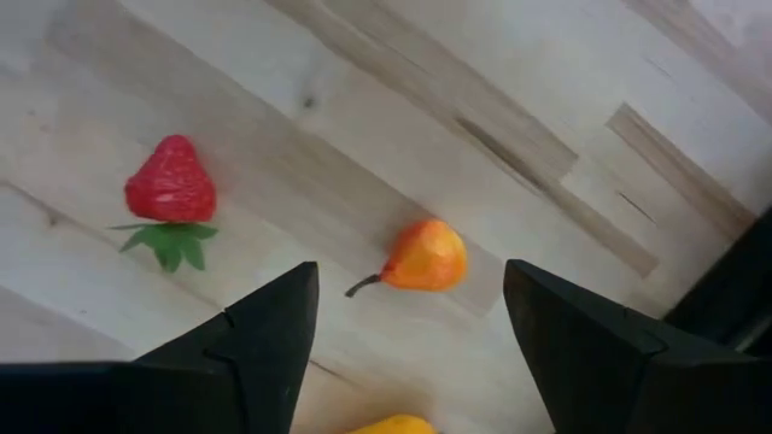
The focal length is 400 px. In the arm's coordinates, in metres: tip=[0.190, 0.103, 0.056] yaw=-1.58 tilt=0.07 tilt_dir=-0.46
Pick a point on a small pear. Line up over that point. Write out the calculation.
Small pear: pixel (422, 256)
Where the gripper would land: (404, 210)
Error right in the image ~ 0.005 m
Error up in the image ~ -0.011 m
Image right, in the arm's axes = (cos(yaw), sin(yaw)) = (cos(-1.58), sin(-1.58)) = (-0.009, -1.000)
Image up, in the arm's axes = (-sin(yaw), cos(yaw)) = (1.000, -0.009)
Move = error right * image right + error up * image up = 0.005 * (-0.009, -1.000) + (-0.011) * (1.000, -0.009) = (-0.011, -0.005) m
Goal = tip + move = (0.190, 0.103) + (-0.011, -0.005) = (0.179, 0.098) m
Distance to move = sqrt((-0.011)**2 + (-0.005)**2) = 0.012 m
Already lined up (within 0.02 m)? 0.012 < 0.02, so yes
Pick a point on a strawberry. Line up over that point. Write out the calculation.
Strawberry: pixel (173, 181)
Where the gripper would land: (404, 210)
Error right in the image ~ -0.087 m
Error up in the image ~ 0.019 m
Image right, in the arm's axes = (cos(yaw), sin(yaw)) = (cos(-1.58), sin(-1.58)) = (-0.009, -1.000)
Image up, in the arm's axes = (-sin(yaw), cos(yaw)) = (1.000, -0.009)
Move = error right * image right + error up * image up = -0.087 * (-0.009, -1.000) + 0.019 * (1.000, -0.009) = (0.020, 0.087) m
Goal = tip + move = (0.190, 0.103) + (0.020, 0.087) = (0.210, 0.190) m
Distance to move = sqrt(0.020**2 + 0.087**2) = 0.089 m
Already lined up (within 0.02 m)? 0.089 >= 0.02, so no
